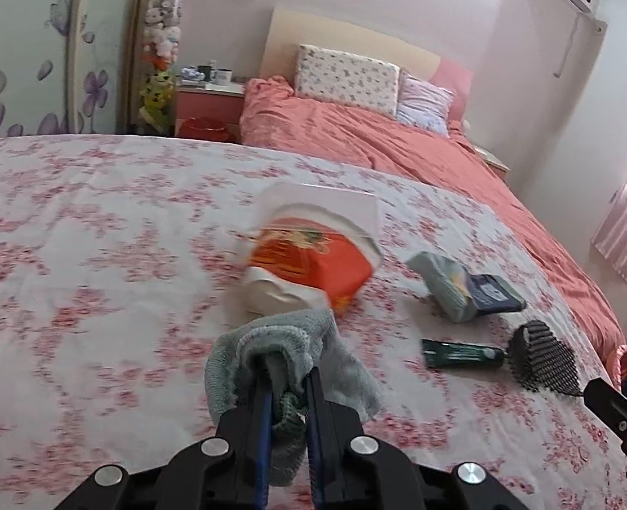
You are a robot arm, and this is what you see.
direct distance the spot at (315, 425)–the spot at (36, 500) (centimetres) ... 13.7
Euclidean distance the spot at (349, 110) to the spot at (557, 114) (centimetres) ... 225.3
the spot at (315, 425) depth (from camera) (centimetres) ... 8.2
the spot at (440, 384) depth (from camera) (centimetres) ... 21.0
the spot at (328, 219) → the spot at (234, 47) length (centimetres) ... 229.5
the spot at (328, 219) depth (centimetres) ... 24.1
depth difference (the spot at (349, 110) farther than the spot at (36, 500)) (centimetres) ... 186.1
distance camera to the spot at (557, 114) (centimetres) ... 251.7
